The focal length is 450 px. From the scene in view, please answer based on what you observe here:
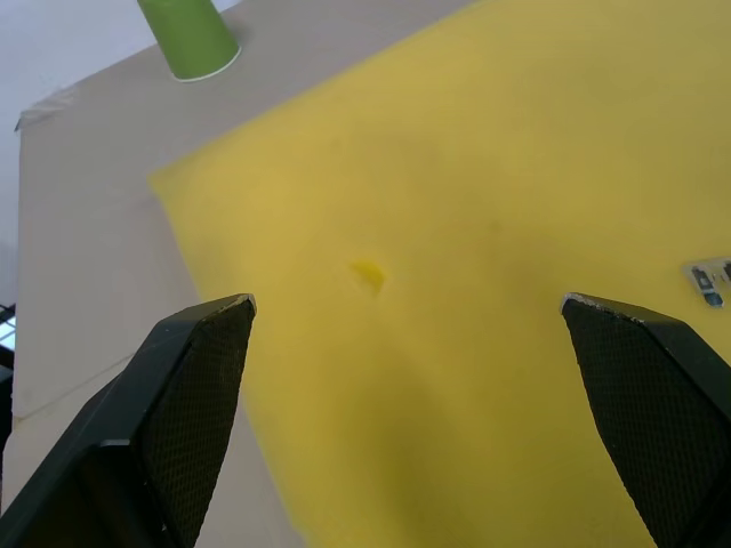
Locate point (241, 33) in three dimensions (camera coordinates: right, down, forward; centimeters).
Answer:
(-13.1, -26.2, 48.9)

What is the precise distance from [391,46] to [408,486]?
1.131 ft

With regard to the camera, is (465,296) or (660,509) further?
(465,296)

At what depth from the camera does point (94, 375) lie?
24.0 centimetres

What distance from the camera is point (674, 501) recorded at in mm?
64

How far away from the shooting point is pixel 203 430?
0.230 ft

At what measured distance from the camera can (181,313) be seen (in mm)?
81

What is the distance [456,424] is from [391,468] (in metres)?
0.026

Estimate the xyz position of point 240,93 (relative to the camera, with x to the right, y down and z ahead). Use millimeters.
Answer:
(-107, -160, 399)

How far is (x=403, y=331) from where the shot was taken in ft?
0.601

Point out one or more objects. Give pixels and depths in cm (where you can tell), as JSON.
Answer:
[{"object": "green cup", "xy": [187, 35], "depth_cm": 41.3}, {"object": "yellow mat", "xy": [480, 206]}, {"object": "tabletop", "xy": [80, 230]}]

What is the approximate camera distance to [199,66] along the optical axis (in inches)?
17.06

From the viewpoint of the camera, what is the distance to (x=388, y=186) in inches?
9.51

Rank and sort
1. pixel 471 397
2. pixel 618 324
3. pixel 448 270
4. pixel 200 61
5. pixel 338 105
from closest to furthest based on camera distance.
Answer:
1. pixel 618 324
2. pixel 471 397
3. pixel 448 270
4. pixel 338 105
5. pixel 200 61

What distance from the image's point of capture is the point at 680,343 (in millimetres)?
68

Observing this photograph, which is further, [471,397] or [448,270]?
[448,270]

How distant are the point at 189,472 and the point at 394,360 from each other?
0.117 m

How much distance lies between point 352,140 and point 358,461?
19.3cm
